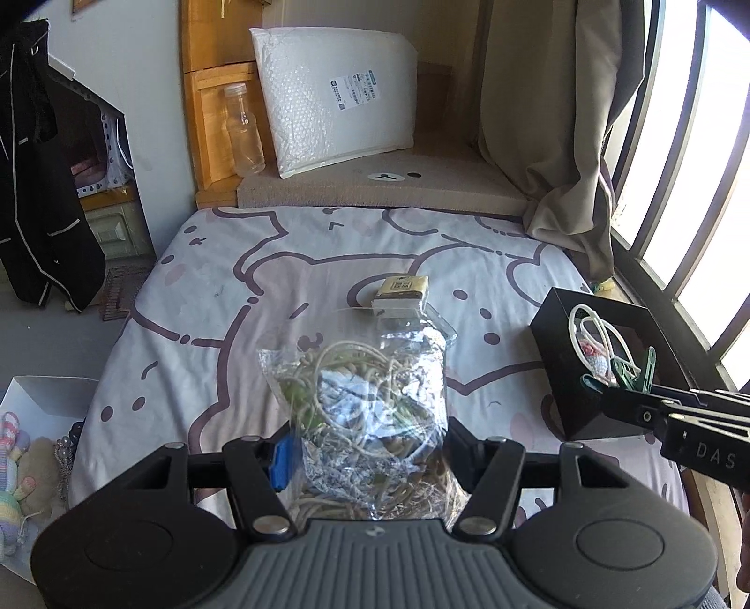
Operator: What distance separates the black box at 581,417 from the camera (millimetres)?
Robot: 307 mm
Operator: What distance separates the bubble-wrap parcel at 340,92 from the camera (millimetres)?
Robot: 570 mm
Operator: What distance separates the patterned bed sheet at 183,375 from the camera (millimetres)?
Robot: 337 mm
Operator: What distance separates the small matchbox-like box at 402,297 from the camera (millimetres)?
Robot: 376 mm
Operator: Not the length, the width: how wide is the small matchbox-like box at 402,297 (millimetres)?
Robot: 58 mm
Operator: What is the direct line distance between the patterned bed sheet at 183,375 and the bubble-wrap parcel at 340,92 (millimetres)?
Robot: 602 mm
